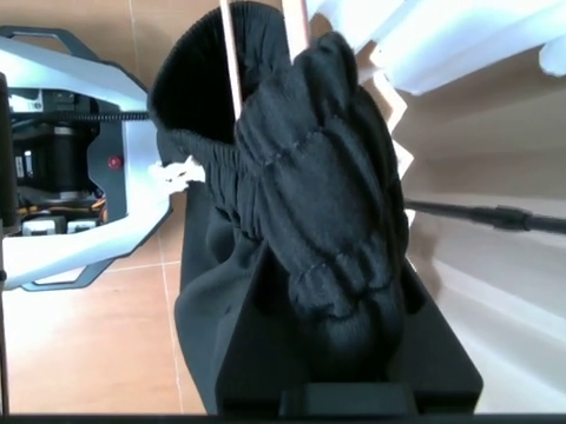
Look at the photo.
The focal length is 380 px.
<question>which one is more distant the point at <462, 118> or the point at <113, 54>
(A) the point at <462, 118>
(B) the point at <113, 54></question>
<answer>(B)</answer>
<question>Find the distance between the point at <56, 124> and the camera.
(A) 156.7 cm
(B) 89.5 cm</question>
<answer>(B)</answer>
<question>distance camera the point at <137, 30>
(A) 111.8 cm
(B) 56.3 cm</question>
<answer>(A)</answer>
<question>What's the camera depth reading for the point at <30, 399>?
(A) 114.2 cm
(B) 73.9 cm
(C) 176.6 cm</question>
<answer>(A)</answer>
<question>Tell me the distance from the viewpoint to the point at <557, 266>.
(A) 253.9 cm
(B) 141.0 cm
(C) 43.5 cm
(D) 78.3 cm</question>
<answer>(D)</answer>
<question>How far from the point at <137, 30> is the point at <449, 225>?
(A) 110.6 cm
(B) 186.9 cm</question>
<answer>(A)</answer>
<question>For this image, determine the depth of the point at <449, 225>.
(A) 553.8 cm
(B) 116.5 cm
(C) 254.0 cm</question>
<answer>(B)</answer>
